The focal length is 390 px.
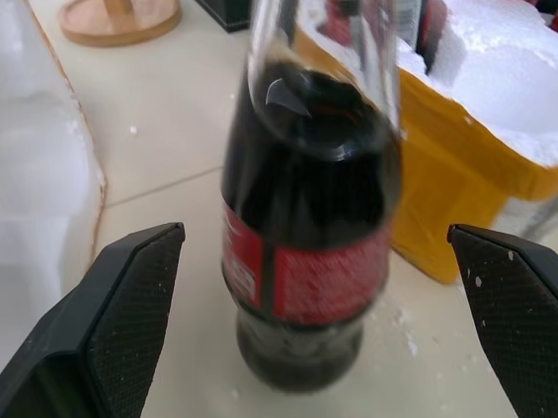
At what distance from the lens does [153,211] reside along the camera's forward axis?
0.25 metres

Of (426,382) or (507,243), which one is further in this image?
(426,382)

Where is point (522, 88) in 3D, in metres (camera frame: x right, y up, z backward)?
(0.110, 0.055, -0.174)

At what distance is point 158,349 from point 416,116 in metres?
0.12

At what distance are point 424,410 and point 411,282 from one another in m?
0.06

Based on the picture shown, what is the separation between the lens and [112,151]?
0.29 metres

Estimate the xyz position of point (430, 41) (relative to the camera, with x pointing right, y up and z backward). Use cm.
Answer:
(7.9, 8.7, -20.1)

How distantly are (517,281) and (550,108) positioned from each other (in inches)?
5.00

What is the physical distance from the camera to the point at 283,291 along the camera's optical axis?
0.11m

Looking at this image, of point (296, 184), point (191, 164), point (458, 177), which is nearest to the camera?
point (296, 184)

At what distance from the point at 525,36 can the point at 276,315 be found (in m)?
0.19

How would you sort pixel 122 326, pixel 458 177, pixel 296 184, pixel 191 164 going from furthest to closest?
pixel 191 164, pixel 458 177, pixel 296 184, pixel 122 326

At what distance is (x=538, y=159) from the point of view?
124 millimetres

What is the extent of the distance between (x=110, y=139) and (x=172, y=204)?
90 mm

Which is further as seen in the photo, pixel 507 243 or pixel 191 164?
pixel 191 164

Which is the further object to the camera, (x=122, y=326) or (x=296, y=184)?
(x=296, y=184)

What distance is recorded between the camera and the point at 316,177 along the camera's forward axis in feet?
0.30

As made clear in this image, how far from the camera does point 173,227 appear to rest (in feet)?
0.32

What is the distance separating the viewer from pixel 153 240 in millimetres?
86

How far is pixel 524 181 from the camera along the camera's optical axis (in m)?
0.13

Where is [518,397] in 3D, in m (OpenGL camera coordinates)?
(0.046, -0.036, -0.074)

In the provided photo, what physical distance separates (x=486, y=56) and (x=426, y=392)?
6.36 inches

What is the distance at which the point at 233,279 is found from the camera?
0.12m
